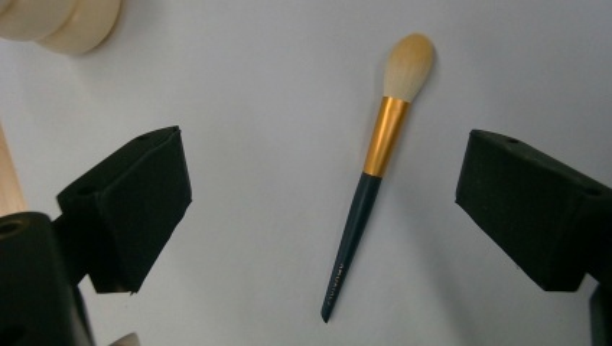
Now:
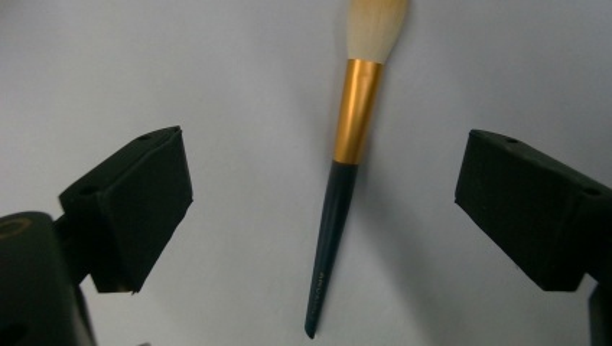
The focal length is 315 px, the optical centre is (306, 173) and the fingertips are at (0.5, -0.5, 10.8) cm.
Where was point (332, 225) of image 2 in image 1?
[355, 225]
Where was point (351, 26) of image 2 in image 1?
[388, 72]
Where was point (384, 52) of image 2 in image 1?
[412, 94]
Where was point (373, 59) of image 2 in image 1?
[402, 98]
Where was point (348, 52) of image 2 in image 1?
[384, 91]
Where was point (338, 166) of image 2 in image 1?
[366, 177]
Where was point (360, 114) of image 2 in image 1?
[388, 139]
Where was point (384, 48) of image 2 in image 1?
[412, 91]
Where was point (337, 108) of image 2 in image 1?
[370, 133]
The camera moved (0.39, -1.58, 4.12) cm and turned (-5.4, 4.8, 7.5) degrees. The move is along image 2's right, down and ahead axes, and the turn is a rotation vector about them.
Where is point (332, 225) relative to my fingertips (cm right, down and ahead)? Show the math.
Same point in image 1: (355, 225)
Lens distortion: small
Without the rotation = (355, 225) rotated by (5.4, -4.8, -7.5) degrees = (332, 190)
Shift in y = 190 - 225 = -35 px
Pixels from centre = 190 - 173 = 17 px
Depth = (focal length * move down - pixels from centre * move ahead) / shift = (315 * (-1.58) - 17 * 4.12) / (-35) = (-497.7 - 70.04) / (-35) = -567.74 / (-35) = 16.2 cm
Right of the camera = (x - centre x) * depth / focal length = (332 - 306) * 16.2 / 315 = 1.3 cm
Down from the camera = (y - centre y) * depth / focal length = (225 - 173) * 16.2 / 315 = 2.7 cm
From the fingertips = (right, down, depth) - fingertips = (1.3, 2.7, 16.2) - (0.5, -0.5, 10.8) = (0.8, 3.2, 5.4) cm
Between the fingers? no
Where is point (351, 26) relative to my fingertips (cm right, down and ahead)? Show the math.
Same point in image 1: (388, 72)
Lens distortion: small
Without the rotation = (388, 72) rotated by (5.4, -4.8, -7.5) degrees = (347, 32)
Shift in y = 32 - 26 = 6 px, too small to triangulate
Estimated depth ≈ 13.4 cm
Right of the camera = (x - centre x) * depth / focal length = (351 - 306) * 13.4 / 315 = 1.9 cm
Down from the camera = (y - centre y) * depth / focal length = (26 - 173) * 13.4 / 315 = -6.3 cm
From the fingertips = (right, down, depth) - fingertips = (1.9, -6.3, 13.4) - (0.5, -0.5, 10.8) = (1.4, -5.8, 2.6) cm
Between the fingers? no
